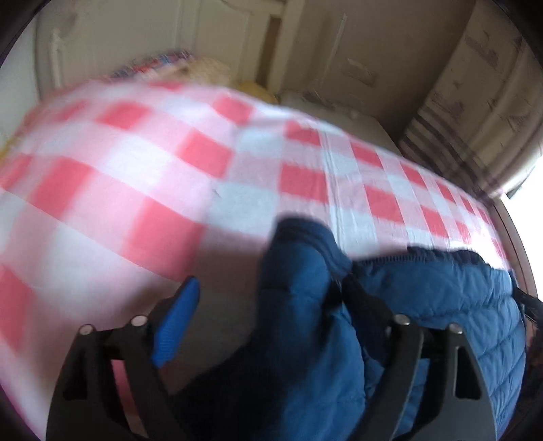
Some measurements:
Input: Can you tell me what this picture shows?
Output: A gripper with dark fingers reaches into bunched dark blue quilted fabric lying on a red and white checked cloth, with another gripper partly visible at the right edge.
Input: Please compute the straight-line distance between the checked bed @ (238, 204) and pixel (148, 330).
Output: roughly 15 centimeters
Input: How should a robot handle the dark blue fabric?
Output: Pinch a fold of it gently and lift slowly so it doesn't snag or drag the cloth underneath.
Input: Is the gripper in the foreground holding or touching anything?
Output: Its fingers are right at a raised fold of the dark blue fabric and seem to be pinching it.
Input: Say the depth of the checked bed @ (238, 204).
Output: roughly 20 centimeters
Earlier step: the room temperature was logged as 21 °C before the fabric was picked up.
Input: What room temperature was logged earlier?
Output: The logged room temperature was 21 °C.
